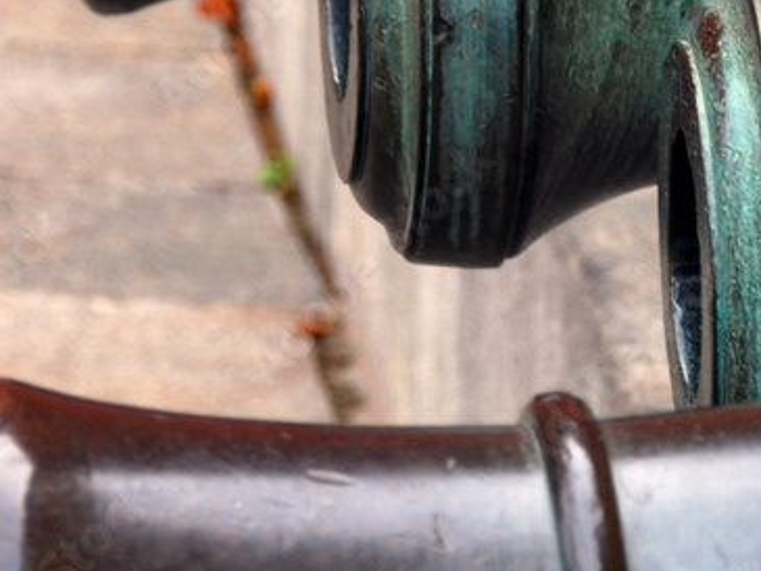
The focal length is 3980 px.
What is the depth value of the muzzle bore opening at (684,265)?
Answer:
Around 1.72 m.
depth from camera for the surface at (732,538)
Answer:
1.45 m from the camera.
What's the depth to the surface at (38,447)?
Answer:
The depth is 1.44 m.
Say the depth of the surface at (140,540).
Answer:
It's 1.43 m away.
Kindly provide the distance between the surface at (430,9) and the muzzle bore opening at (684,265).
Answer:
About 0.16 m.
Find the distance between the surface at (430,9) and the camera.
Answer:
About 1.75 m from the camera.
